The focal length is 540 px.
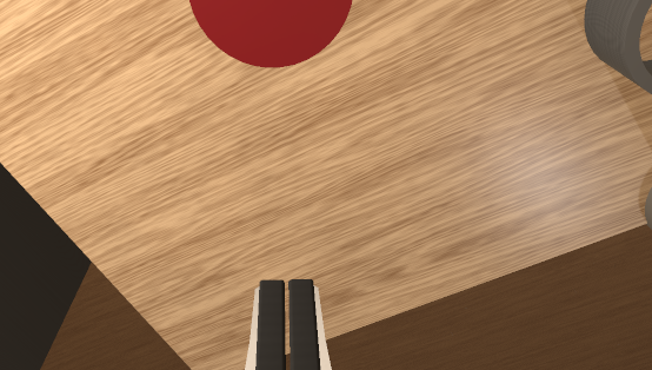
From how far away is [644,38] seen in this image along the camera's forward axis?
0.36m

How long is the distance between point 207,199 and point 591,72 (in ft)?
0.91

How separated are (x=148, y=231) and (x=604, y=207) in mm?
348

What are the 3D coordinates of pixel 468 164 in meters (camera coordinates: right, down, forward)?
(0.102, -0.015, 0.398)

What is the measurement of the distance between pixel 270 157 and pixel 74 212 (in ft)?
0.51

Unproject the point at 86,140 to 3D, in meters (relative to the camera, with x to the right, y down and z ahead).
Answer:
(-0.168, -0.031, 0.369)

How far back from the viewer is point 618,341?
1.87 m

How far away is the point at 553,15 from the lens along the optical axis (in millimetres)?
345

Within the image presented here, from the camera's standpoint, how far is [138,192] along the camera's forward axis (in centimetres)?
39.4

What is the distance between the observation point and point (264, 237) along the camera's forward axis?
42.2 centimetres

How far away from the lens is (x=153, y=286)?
44.3 cm

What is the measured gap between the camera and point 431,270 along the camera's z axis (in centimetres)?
44.9

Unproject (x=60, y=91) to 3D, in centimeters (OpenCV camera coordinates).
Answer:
(-17.7, -6.2, 34.9)

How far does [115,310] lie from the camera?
1681 mm

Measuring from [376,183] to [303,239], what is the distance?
0.07m

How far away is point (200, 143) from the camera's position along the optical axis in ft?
1.23
